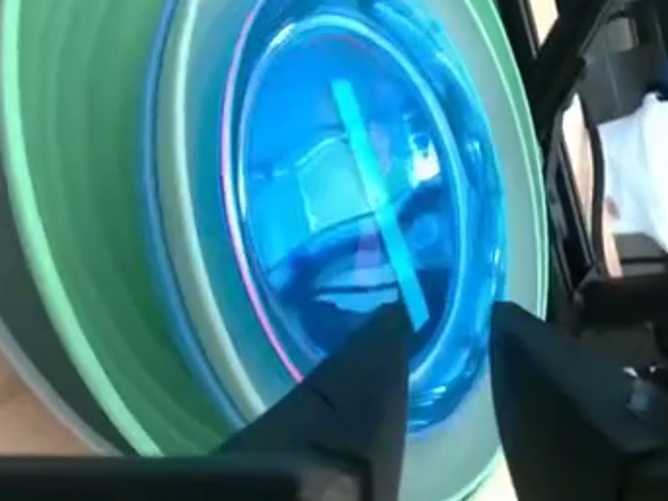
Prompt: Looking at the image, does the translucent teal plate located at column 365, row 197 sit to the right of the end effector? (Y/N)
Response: N

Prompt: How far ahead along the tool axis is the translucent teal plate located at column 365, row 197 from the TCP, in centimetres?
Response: 10.8 cm

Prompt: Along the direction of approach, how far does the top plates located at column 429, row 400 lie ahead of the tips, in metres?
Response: 0.079 m

